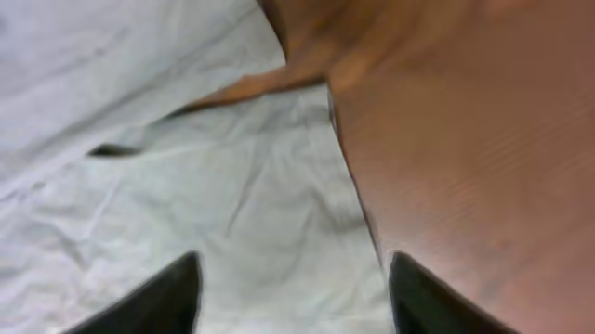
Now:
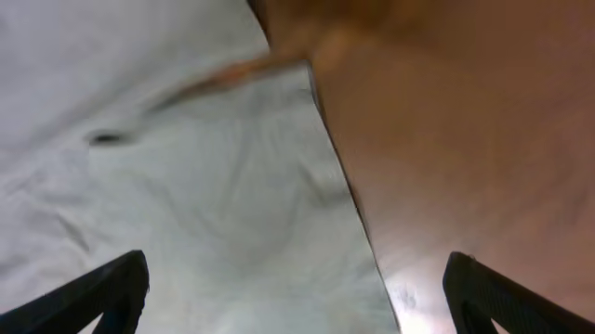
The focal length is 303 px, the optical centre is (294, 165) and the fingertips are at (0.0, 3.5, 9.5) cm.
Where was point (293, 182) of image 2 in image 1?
[304, 205]
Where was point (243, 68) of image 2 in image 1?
[257, 83]
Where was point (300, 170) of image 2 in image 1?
[313, 192]
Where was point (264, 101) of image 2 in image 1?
[278, 117]
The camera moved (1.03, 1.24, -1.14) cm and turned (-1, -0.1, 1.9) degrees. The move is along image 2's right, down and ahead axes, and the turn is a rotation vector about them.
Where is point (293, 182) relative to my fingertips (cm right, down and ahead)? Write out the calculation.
Same point in image 1: (304, 205)
Lens distortion: small
With the camera's turn undone = (304, 205) rotated by (1, 0.1, -1.9) degrees = (306, 199)
Shift in y = 199 - 182 = 17 px
Pixels from centre = 199 - 165 = 34 px
Depth = (focal length * move down - pixels from centre * move ahead) / shift = (303 * 1.24 - 34 * (-1.14)) / 17 = (375.72 - (-38.76)) / 17 = 414.48 / 17 = 24.4 cm
Right of the camera = (x - centre x) * depth / focal length = (293 - 294) * 24.4 / 303 = -0.1 cm
Down from the camera = (y - centre y) * depth / focal length = (182 - 165) * 24.4 / 303 = 1.4 cm
From the fingertips = (right, down, depth) - fingertips = (-0.1, 1.4, 24.4) - (0.0, 3.5, 9.5) = (-0.1, -2.1, 14.9) cm
If I closed now, would that point be between the fingertips? no
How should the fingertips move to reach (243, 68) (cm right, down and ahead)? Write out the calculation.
Same point in image 1: (257, 83)
Lens distortion: small
With the camera's turn undone = (257, 83) rotated by (1, 0.1, -1.9) degrees = (255, 79)
Shift in x = 255 - 243 = 12 px
Pixels from centre = 255 - 294 = -39 px
Depth = (focal length * move right - pixels from centre * move ahead) / shift = (303 * 1.03 - (-39) * (-1.14)) / 12 = (312.09 - 44.46) / 12 = 267.63 / 12 = 22.3 cm
Right of the camera = (x - centre x) * depth / focal length = (243 - 294) * 22.3 / 303 = -3.8 cm
Down from the camera = (y - centre y) * depth / focal length = (68 - 165) * 22.3 / 303 = -7.1 cm
From the fingertips = (right, down, depth) - fingertips = (-3.8, -7.1, 22.3) - (0.0, 3.5, 9.5) = (-3.8, -10.6, 12.8) cm
If I closed now, would that point be between the fingertips? no
